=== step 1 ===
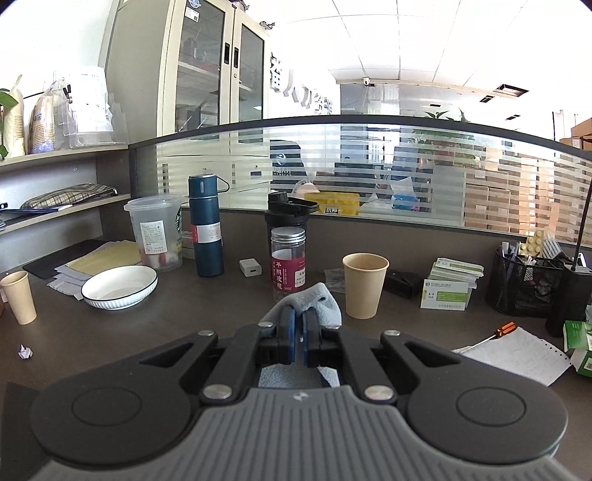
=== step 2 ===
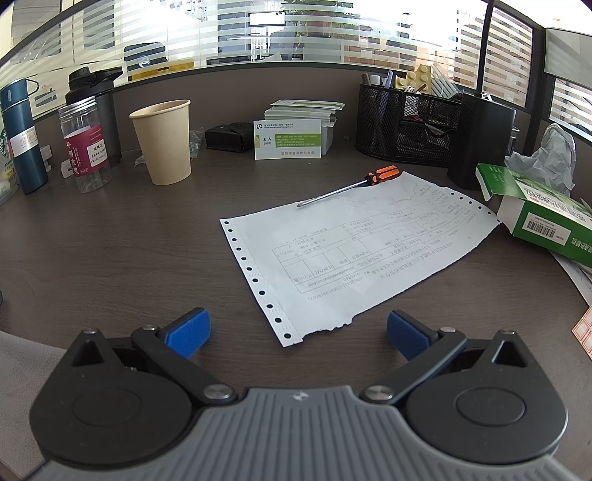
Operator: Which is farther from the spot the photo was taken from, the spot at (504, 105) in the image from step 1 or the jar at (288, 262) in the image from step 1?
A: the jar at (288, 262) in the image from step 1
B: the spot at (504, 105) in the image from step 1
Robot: B: the spot at (504, 105) in the image from step 1
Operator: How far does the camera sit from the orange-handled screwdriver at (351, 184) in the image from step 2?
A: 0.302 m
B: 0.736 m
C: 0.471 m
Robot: A: 0.302 m
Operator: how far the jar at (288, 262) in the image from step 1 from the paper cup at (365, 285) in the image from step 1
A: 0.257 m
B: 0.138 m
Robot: B: 0.138 m
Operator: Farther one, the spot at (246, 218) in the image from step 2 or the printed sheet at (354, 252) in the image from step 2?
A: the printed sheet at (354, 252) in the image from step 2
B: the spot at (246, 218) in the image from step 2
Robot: B: the spot at (246, 218) in the image from step 2
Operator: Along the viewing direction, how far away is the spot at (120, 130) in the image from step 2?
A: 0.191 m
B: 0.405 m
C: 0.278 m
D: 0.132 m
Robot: B: 0.405 m
